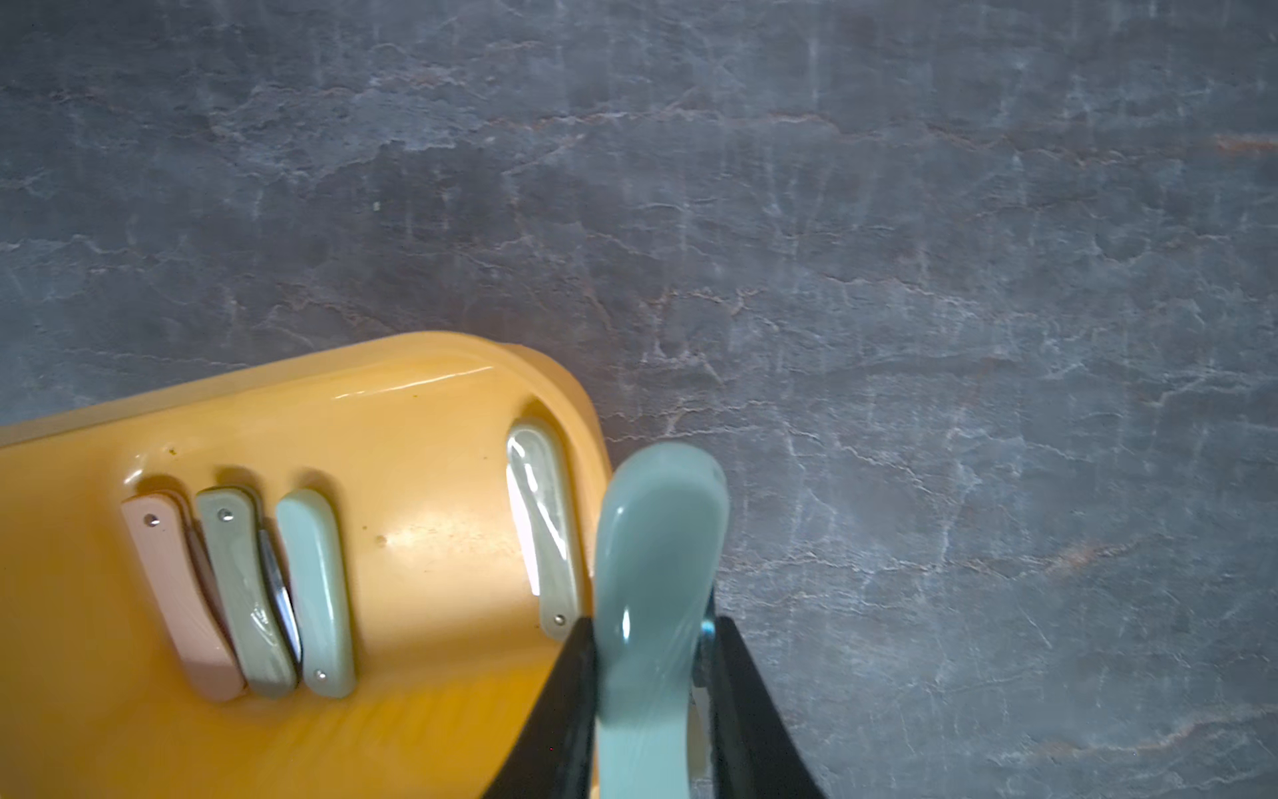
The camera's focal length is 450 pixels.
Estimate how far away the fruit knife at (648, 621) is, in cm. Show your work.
Physical span ≈ 2.0 cm
Edges: (594, 614), (700, 629)
Span in pixels = √((700 - 594)² + (629 - 614)²) = 107 px
Distance from the camera = focal length × physical span / span in pixels = 450 × 2.0 / 107 = 8.4 cm
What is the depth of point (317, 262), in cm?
18.8
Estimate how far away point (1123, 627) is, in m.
0.214
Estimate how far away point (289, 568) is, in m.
0.212
